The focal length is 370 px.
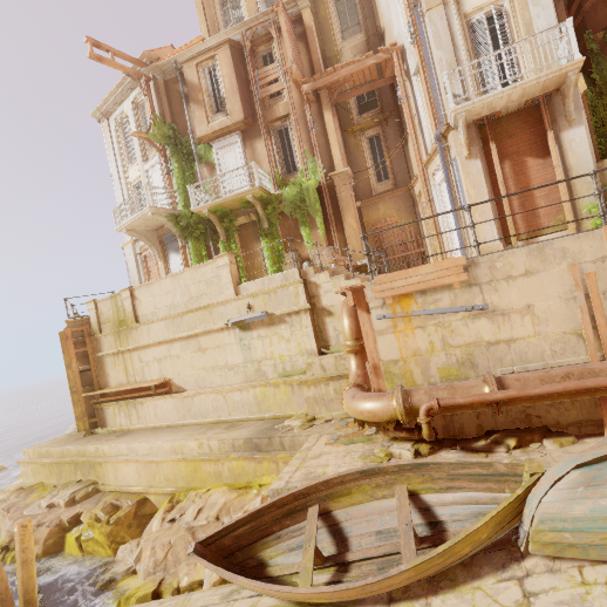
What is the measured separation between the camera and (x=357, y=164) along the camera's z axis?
18.9 metres

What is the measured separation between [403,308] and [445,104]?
29.0 feet

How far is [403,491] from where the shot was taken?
5820 mm

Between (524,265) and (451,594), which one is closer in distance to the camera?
(451,594)

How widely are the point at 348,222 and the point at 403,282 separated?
34.1ft

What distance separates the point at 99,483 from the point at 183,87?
19.0 metres

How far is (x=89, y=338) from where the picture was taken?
16.5 metres

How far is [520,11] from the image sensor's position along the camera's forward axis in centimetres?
1144

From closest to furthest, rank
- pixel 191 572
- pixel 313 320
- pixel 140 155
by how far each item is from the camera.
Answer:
pixel 191 572, pixel 313 320, pixel 140 155

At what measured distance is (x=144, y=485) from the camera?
40.4 ft

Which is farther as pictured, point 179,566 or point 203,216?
point 203,216

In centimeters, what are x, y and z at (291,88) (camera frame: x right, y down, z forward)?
(-58, -1024, 1811)

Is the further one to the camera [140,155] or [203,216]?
[140,155]

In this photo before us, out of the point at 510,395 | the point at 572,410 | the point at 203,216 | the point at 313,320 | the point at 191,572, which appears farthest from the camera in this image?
the point at 203,216

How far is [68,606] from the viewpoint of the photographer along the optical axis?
1048cm

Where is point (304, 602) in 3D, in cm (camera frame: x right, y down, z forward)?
(1, 435, 535)

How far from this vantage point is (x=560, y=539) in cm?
417

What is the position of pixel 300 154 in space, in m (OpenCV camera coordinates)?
(-0.13, -6.97, 17.68)

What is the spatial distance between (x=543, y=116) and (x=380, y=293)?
8.56m

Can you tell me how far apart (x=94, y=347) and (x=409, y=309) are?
14.8 meters

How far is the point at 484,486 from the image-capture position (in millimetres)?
5255

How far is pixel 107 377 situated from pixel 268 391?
27.8 feet

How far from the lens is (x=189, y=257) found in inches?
770
